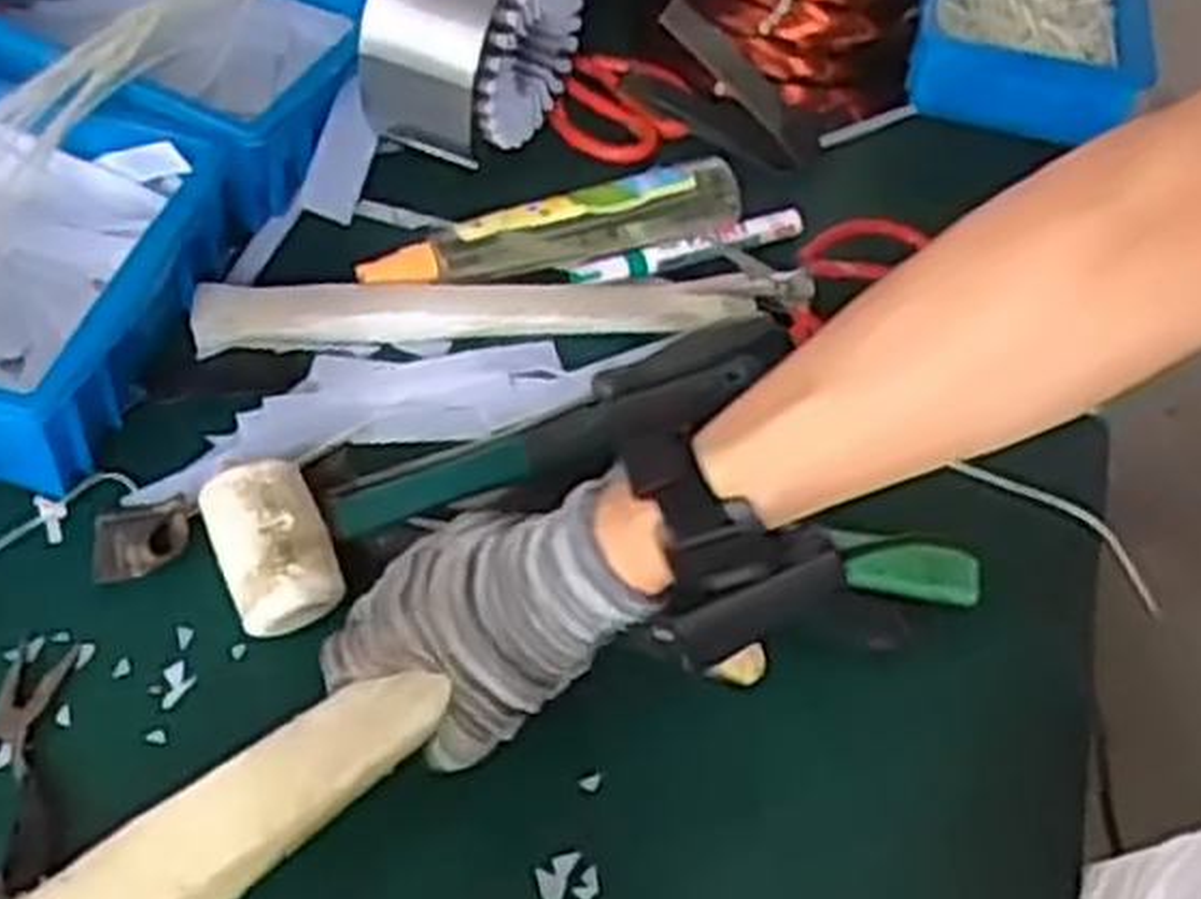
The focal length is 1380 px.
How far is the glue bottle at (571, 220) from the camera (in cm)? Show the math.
Endpoints: (359, 283), (737, 185)
True span ≈ 22.4 cm
Span in pixels = sqrt((737 - 359)^2 + (283 - 185)^2) = 390 px
Depth = focal length * true span / span in pixels = 1380 * 22.4 / 390 = 79.3 cm
